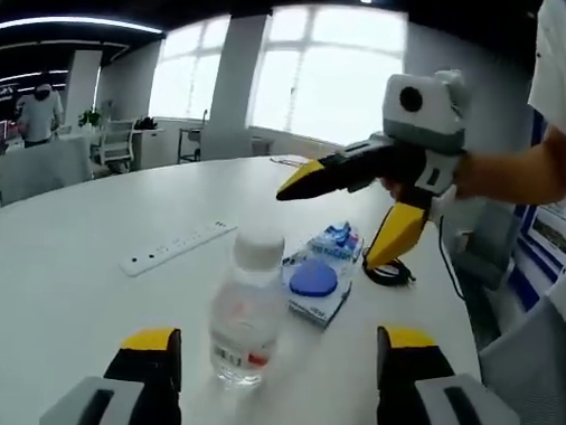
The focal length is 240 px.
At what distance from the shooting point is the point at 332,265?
440 mm

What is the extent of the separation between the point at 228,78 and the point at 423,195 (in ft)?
10.808

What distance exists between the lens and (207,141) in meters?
1.586

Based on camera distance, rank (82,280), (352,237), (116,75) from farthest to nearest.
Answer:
(116,75) > (352,237) > (82,280)

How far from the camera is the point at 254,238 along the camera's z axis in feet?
0.461

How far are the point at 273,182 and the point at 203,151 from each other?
0.843 meters

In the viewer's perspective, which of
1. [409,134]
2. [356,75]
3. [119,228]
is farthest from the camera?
[356,75]

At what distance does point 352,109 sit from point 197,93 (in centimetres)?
235.3

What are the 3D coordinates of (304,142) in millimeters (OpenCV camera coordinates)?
(245, -788, 2565)

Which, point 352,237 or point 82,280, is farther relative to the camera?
point 352,237

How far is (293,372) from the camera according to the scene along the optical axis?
22.0 centimetres

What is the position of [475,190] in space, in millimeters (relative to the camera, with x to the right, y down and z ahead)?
(213, -28, 195)

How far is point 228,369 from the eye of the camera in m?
0.166

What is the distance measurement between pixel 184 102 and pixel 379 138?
3.929m

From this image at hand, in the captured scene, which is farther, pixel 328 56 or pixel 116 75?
pixel 116 75

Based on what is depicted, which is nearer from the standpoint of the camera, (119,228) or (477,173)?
(477,173)

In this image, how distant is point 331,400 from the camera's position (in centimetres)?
18.8

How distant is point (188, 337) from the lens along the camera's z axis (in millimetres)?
237

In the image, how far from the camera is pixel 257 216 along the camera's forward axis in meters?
0.623

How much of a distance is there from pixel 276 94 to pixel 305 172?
2792mm

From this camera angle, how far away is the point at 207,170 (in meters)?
1.014

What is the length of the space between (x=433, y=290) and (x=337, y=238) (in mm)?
257

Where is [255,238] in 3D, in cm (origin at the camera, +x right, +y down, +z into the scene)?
(-1.6, 1.6, 14.1)
